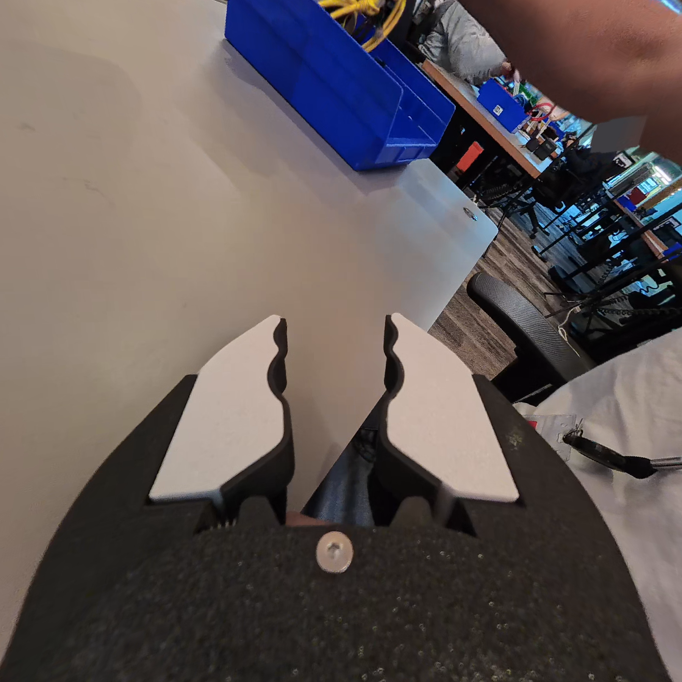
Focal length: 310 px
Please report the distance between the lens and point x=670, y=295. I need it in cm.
244.1

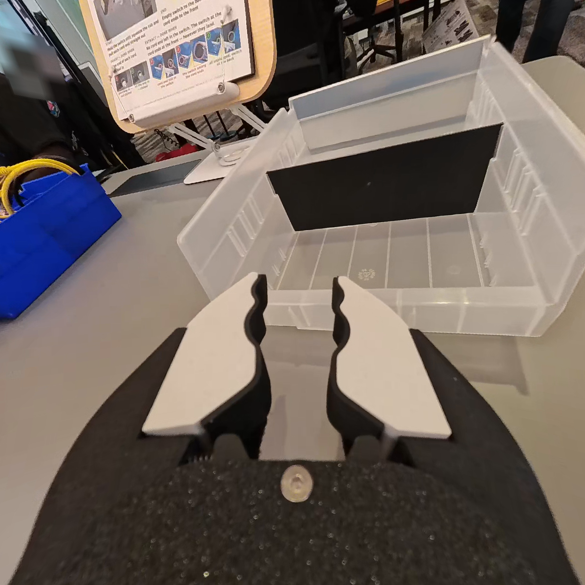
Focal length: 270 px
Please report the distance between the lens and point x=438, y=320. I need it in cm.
15.0

